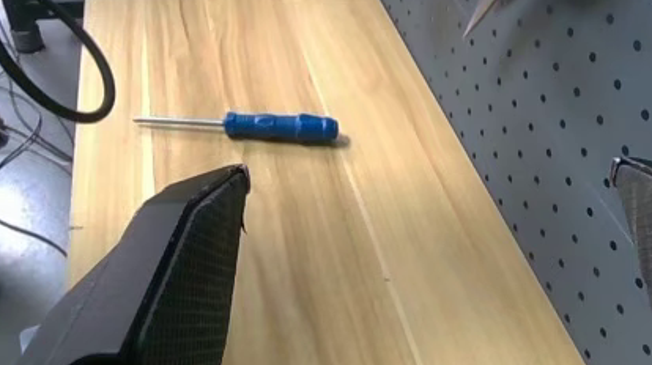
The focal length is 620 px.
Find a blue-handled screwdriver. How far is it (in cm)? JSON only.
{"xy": [304, 129], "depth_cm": 47.3}
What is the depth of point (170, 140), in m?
0.47
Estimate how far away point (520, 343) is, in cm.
37.6
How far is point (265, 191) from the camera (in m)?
0.44
